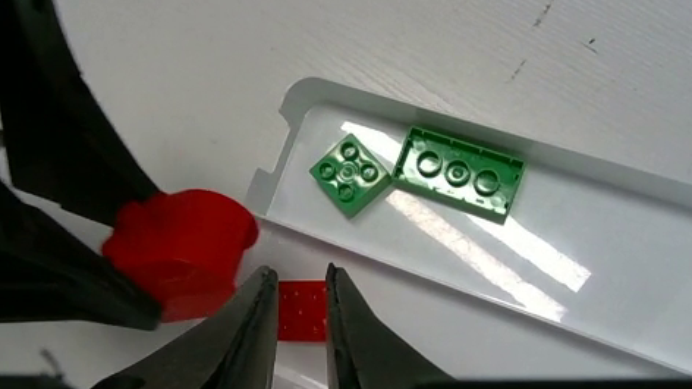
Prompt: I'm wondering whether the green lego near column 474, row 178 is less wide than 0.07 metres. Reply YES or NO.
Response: YES.

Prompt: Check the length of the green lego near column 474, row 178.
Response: 0.063 metres.

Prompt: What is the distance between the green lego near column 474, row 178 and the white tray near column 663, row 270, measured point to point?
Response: 0.102 metres.

